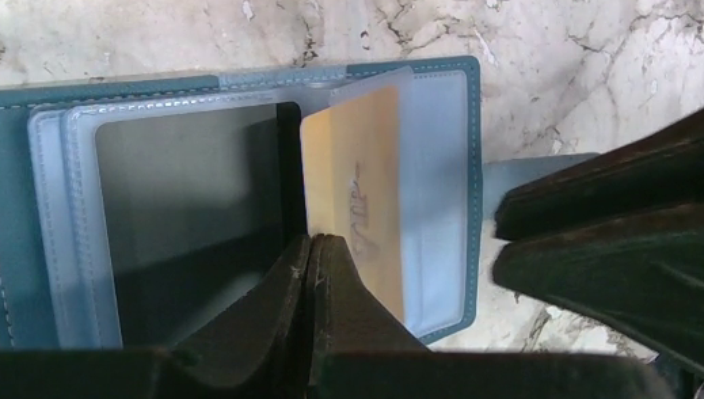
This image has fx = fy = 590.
Estimate the depth separation of the point at column 468, row 216 relative to the point at column 373, row 326. Roughly is fine. Answer: 0.13 m
What distance separates the point at column 49, row 221 from the camera? Roughly is fine. Answer: 0.13 m
How far does the point at column 86, row 205 lie from the point of view of this shot? Roughly is fine. Answer: 0.13 m
What distance is the point at column 364, row 320 from the camera at? Roughly is fine. Answer: 0.09 m
